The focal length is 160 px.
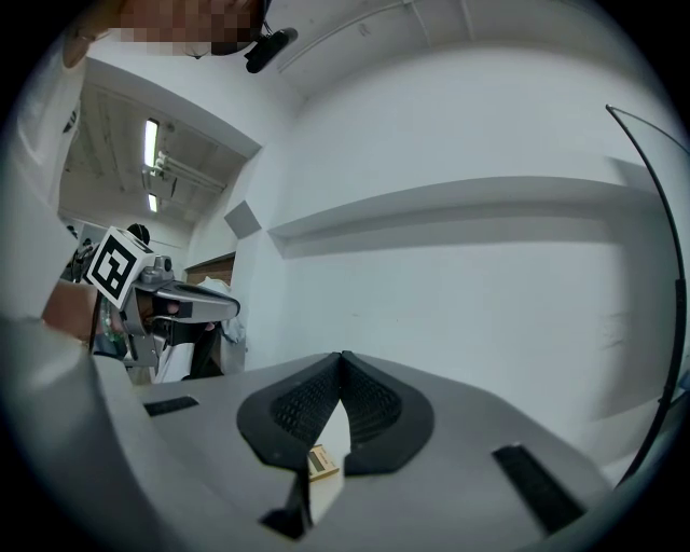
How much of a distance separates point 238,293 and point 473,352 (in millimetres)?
1332

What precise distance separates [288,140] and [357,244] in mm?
1253

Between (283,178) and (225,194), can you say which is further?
(225,194)

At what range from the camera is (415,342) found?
1.844 ft

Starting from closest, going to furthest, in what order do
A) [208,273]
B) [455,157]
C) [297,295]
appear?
1. [455,157]
2. [297,295]
3. [208,273]

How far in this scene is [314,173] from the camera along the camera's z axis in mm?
843

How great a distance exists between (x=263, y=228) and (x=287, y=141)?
87.8 cm

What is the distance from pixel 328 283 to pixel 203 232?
3927mm

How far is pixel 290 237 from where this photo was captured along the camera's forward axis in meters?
1.116

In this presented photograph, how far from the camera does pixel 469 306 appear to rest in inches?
19.16

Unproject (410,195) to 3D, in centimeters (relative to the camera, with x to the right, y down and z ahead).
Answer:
(24.0, -28.3, 55.1)

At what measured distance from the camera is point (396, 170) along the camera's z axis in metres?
0.552

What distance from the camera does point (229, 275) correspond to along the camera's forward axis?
179.1cm

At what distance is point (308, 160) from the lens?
919mm

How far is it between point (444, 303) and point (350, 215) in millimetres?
557

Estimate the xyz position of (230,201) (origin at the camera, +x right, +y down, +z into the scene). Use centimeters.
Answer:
(-95.9, -58.2, 111.6)

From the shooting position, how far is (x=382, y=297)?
67.4 centimetres

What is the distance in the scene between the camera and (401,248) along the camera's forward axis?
66.9cm

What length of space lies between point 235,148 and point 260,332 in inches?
58.28

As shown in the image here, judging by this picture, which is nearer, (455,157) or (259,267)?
(455,157)

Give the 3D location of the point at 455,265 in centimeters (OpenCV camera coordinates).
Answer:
(40.9, -2.1, 54.0)

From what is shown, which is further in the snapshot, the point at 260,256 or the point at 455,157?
the point at 260,256

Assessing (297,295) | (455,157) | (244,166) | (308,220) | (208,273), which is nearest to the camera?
(455,157)
